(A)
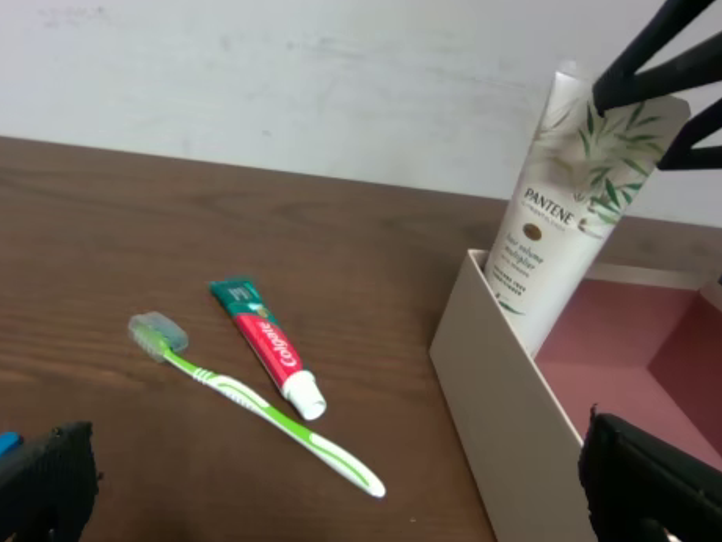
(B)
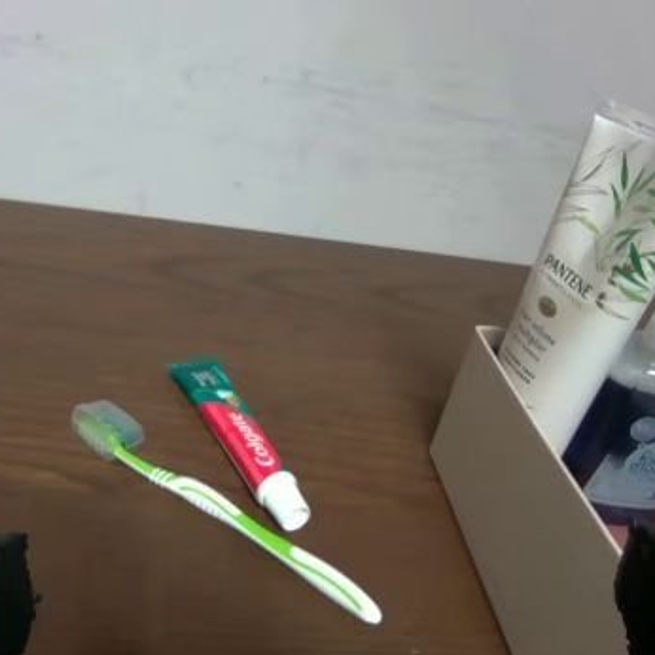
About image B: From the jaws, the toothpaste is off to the left as seen in the photo.
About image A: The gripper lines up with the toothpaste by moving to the left.
